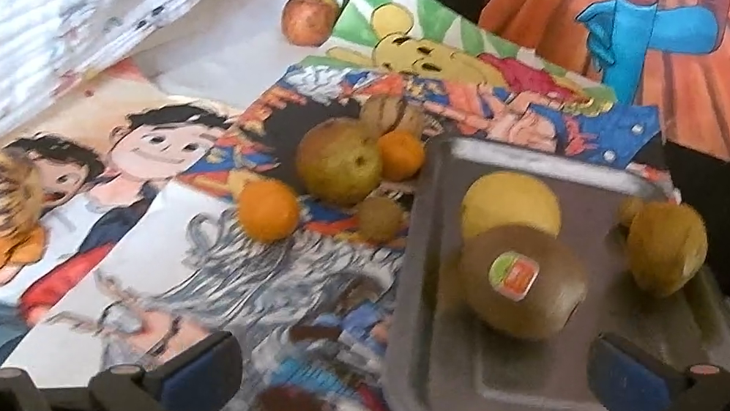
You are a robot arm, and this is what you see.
Leaving out the nearer of the green pear-like fruit near (339, 162) and the reddish apple to the camera, is the reddish apple the one left?

yes

Would a stick that only spans the distance from the camera to the reddish apple be long enough to touch the green pear-like fruit near (339, 162) from the camera?

yes

If this picture were rotated 90 degrees counterclockwise, which of the reddish apple or the green pear-like fruit near (339, 162) would be further left?

the reddish apple

